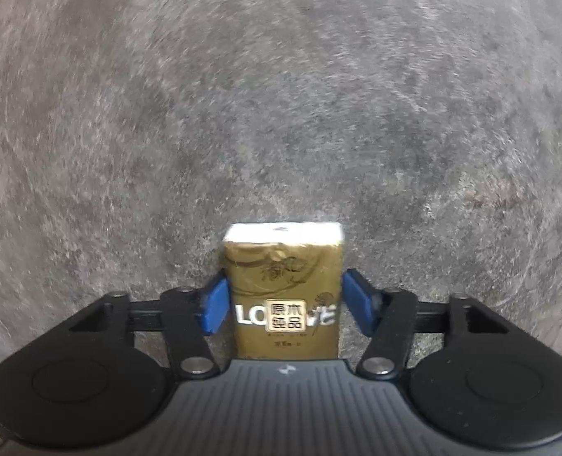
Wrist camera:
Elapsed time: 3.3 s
the depth at the floor at (283, 95)? Measure in cm. Tell me briefly.
Answer:
Estimated at 13.2 cm.
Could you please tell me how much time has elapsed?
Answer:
3.3 seconds
Give me the depth of the gold tissue pack at (283, 281). Measure in cm. Tell me briefly.
Answer:
Depth: 11.4 cm.
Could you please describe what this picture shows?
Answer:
A black gripper with blue fingertips is positioned around a gold and white packet with printed lettering on a mottled grey surface.
Could you work out the distance between the gold tissue pack at (283, 281) and the floor at (283, 95)? Measure in cm. Tell me briefly.
Answer:
Around 8.2 cm, point to point.
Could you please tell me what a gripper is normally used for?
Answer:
It is normally used for grasping and holding objects.
Could you work out the distance between the surface at (204, 38) and the surface at (256, 190)? Measure in cm. Answer in a sentence.
Answer:
They're about 8.0 cm apart.
